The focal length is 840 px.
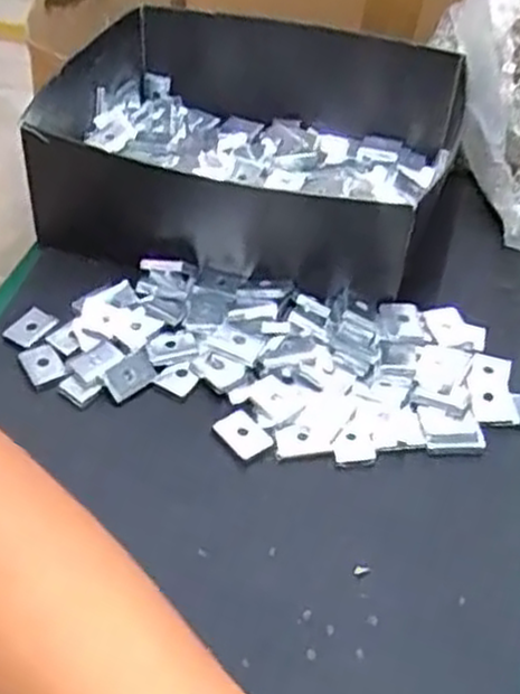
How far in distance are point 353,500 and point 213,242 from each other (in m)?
0.168

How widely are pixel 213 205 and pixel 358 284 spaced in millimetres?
93

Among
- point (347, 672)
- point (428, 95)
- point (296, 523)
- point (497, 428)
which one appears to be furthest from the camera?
point (428, 95)

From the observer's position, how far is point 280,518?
1.301 ft

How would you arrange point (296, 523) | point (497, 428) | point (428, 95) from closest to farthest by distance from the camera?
point (296, 523), point (497, 428), point (428, 95)

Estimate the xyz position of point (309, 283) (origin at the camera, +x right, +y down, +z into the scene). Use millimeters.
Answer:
(27, -36, 482)

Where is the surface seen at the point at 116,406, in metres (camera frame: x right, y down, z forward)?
(-0.076, 0.032, 0.438)

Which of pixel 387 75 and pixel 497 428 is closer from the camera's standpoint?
pixel 497 428

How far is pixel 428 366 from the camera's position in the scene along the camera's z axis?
0.456 meters

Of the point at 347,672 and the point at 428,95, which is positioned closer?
the point at 347,672

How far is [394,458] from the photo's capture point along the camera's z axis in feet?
1.400

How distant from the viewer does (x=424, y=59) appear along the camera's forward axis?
59.3 cm

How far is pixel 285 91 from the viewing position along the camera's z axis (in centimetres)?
62.4

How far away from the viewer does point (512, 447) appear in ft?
1.440

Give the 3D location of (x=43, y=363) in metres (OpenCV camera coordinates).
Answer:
(-0.120, 0.009, 0.454)

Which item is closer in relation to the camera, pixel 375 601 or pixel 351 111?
pixel 375 601

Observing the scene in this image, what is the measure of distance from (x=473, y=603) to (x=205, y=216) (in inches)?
9.52

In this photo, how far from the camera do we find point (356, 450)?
425 millimetres

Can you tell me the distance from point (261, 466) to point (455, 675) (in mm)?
130

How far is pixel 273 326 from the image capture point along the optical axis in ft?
1.519

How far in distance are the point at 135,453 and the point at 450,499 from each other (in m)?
0.156

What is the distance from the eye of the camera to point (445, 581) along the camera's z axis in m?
0.376

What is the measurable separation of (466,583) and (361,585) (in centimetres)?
4.5
